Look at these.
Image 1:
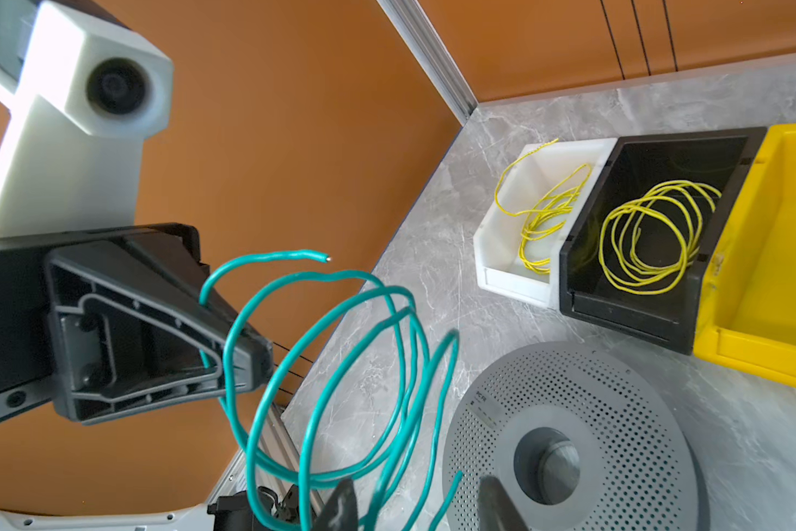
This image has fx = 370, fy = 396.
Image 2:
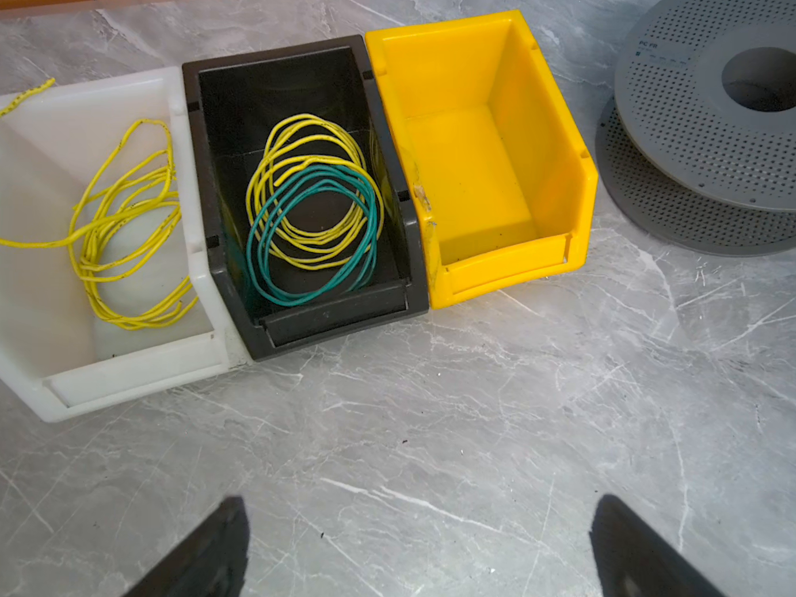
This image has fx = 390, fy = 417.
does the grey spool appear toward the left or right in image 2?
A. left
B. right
B. right
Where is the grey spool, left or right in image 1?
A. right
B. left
A. right
